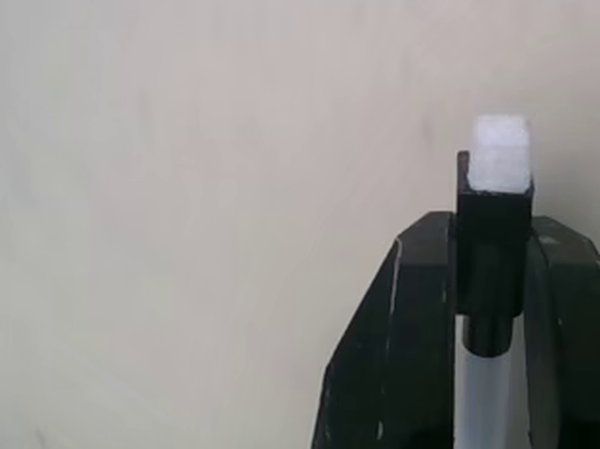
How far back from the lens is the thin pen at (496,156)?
11.4 cm
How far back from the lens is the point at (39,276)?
17.9 cm
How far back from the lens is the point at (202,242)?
17.3 cm
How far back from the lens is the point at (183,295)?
17.5 cm
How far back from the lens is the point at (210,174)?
17.0 cm
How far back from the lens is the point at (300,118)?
16.6 cm
